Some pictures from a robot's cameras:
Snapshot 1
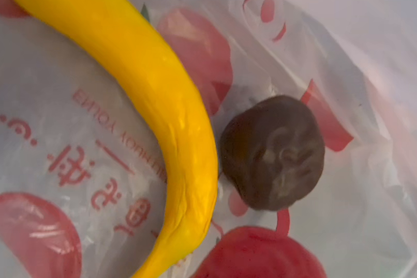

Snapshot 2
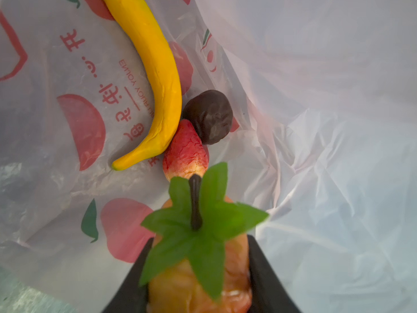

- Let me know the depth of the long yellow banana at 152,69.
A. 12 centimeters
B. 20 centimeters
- B
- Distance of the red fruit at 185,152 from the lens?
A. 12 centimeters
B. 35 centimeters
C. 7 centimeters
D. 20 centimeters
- D
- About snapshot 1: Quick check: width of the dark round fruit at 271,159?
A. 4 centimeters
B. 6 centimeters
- B
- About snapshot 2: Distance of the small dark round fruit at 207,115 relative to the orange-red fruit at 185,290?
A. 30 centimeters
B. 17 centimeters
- B
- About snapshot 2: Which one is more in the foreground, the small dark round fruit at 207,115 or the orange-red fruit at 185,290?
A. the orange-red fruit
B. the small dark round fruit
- A
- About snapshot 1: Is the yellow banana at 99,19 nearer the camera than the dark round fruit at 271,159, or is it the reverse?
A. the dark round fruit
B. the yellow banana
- B
